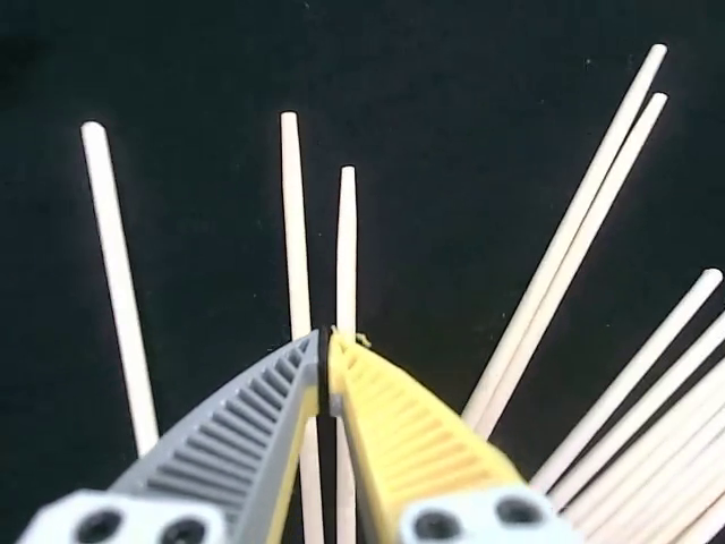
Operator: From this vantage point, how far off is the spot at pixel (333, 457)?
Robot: 0.155 m.
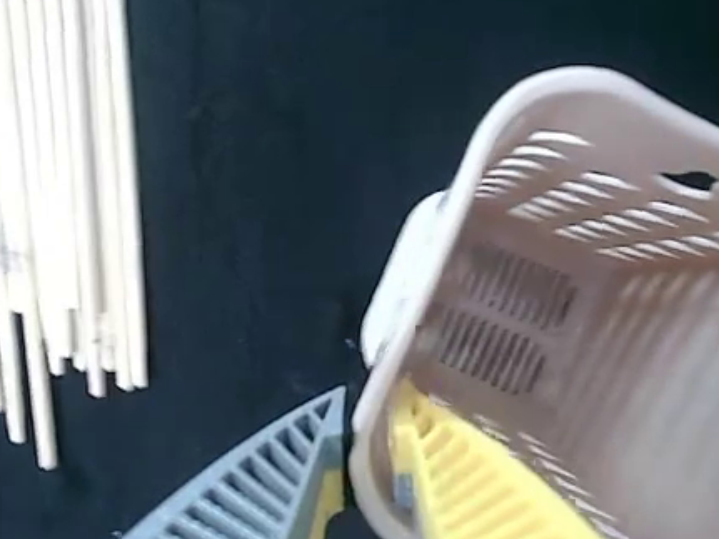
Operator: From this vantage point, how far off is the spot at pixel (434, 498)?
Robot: 0.106 m.
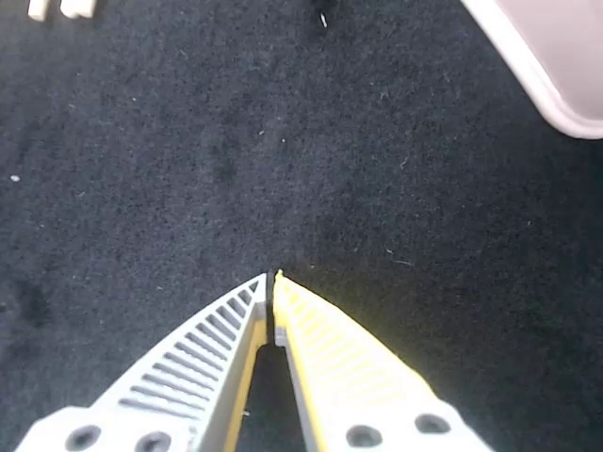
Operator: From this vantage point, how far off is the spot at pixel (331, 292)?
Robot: 0.137 m.
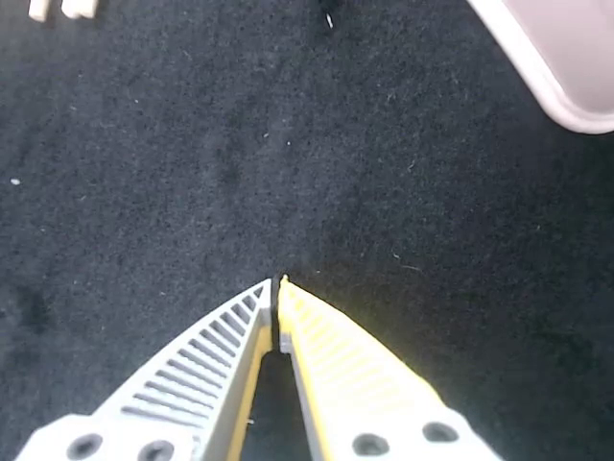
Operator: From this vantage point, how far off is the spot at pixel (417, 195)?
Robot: 0.132 m.
